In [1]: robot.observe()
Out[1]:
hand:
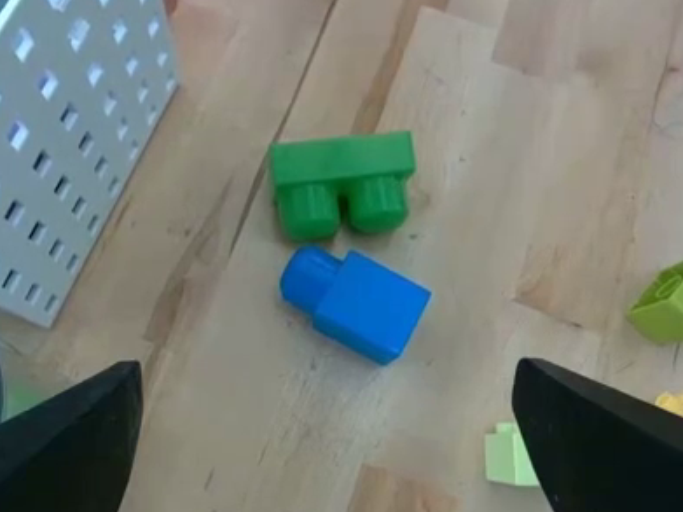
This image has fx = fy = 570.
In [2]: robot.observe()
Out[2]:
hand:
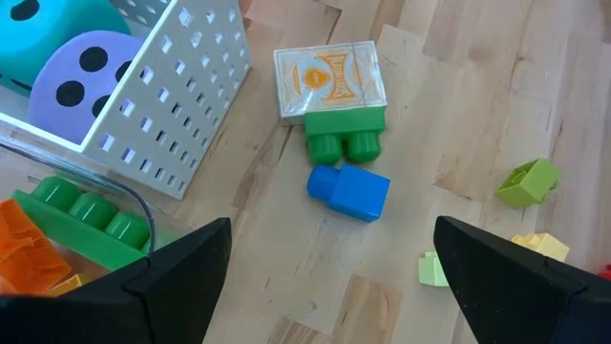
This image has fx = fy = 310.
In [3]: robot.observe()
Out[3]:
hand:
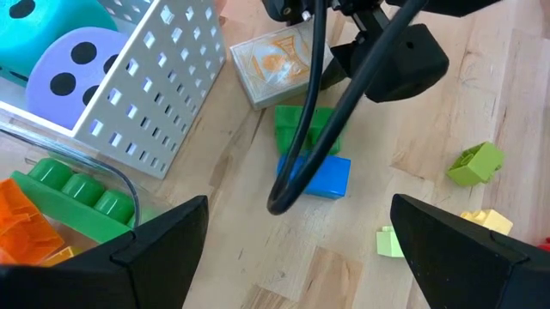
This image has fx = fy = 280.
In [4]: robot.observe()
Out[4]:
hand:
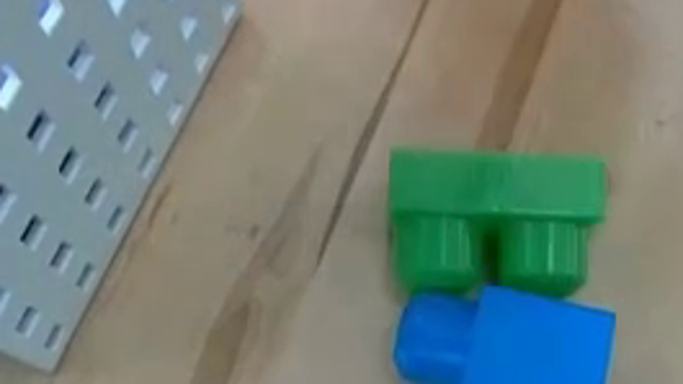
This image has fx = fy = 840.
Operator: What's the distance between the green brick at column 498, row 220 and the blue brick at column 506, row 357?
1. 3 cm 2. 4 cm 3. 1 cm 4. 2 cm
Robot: 2
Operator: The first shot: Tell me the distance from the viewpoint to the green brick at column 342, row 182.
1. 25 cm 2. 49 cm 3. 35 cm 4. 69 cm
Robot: 1
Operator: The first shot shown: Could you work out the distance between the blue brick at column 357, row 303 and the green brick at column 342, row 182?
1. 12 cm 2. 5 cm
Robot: 2
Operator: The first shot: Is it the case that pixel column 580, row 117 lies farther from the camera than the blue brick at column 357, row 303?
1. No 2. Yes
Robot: 2
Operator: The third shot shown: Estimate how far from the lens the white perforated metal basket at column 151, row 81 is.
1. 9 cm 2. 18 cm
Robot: 2
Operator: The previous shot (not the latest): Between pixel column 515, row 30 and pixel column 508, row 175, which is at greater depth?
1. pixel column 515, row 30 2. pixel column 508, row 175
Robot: 1
